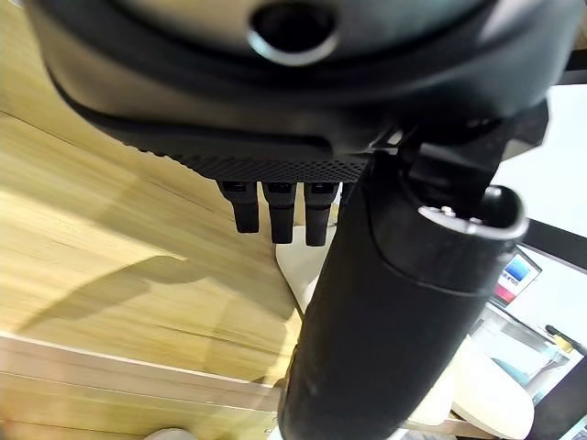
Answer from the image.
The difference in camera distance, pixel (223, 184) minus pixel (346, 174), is 3 cm.
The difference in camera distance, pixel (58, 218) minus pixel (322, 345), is 6 cm.
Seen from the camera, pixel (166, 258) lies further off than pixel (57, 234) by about 3 cm.
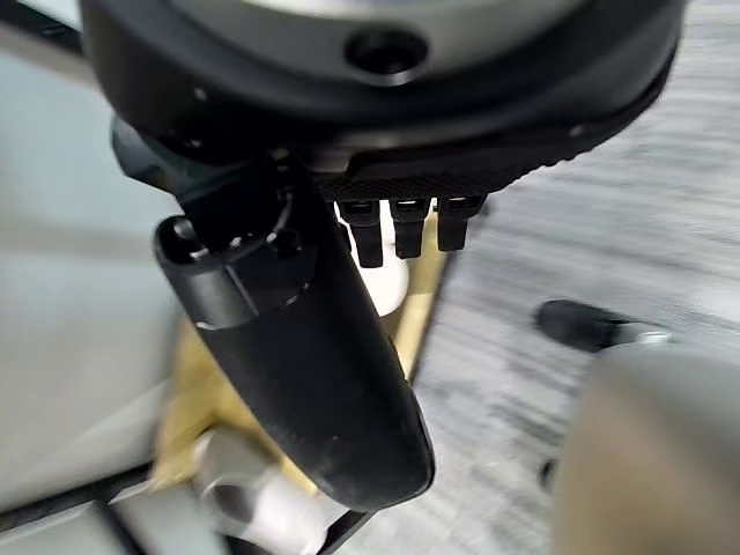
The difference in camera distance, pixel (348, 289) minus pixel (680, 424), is -8 cm.
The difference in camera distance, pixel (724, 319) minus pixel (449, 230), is 32 cm.
